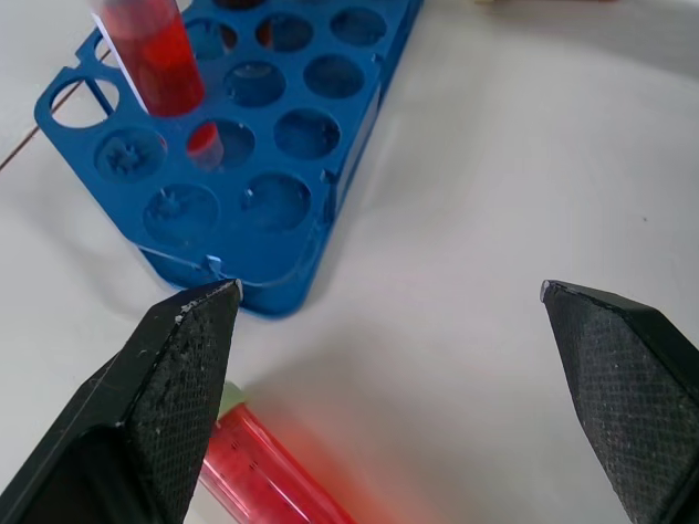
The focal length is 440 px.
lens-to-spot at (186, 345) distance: 7.1cm.
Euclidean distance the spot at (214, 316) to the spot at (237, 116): 12.7cm.
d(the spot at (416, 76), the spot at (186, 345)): 23.4cm.
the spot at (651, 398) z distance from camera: 6.5cm.
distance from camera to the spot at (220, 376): 8.7cm.
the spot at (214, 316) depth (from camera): 8.5cm.
